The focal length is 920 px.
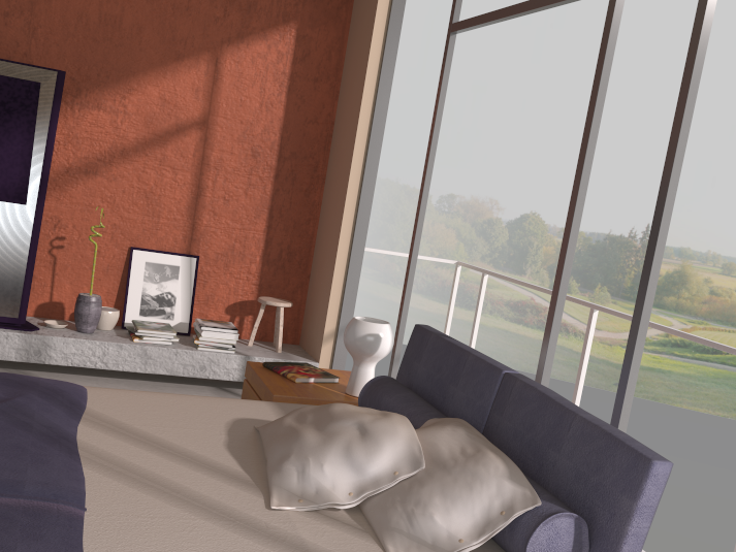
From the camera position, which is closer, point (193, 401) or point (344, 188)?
point (193, 401)

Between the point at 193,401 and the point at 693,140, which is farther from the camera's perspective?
the point at 693,140

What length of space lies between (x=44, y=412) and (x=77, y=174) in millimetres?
3414

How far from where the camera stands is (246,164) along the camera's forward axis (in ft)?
20.9

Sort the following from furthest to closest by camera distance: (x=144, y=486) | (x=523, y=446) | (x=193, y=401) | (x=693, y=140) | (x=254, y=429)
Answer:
(x=693, y=140)
(x=193, y=401)
(x=254, y=429)
(x=523, y=446)
(x=144, y=486)

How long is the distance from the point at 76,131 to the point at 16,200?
0.71m

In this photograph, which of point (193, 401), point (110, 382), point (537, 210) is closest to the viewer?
point (193, 401)

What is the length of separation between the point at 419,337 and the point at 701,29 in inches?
60.3

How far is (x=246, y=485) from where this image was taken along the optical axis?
2.63 meters

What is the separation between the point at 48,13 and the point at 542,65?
708 inches

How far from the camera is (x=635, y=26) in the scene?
21.6 metres

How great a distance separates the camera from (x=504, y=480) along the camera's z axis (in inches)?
95.1

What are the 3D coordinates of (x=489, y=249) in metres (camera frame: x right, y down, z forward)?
(3.06, -0.67, 22.98)

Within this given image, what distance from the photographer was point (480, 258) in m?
23.1

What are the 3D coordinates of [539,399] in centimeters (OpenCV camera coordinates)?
(52, 37, 273)

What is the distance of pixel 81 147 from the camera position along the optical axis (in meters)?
6.04

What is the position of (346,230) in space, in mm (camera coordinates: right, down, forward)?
(-142, -298, 6057)

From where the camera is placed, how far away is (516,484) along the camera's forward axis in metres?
2.40

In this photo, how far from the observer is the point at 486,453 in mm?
2545

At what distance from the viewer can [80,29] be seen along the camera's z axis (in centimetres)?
595

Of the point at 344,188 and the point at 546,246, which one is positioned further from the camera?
the point at 546,246

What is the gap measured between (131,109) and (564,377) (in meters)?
17.8

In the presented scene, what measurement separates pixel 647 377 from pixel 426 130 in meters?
8.23
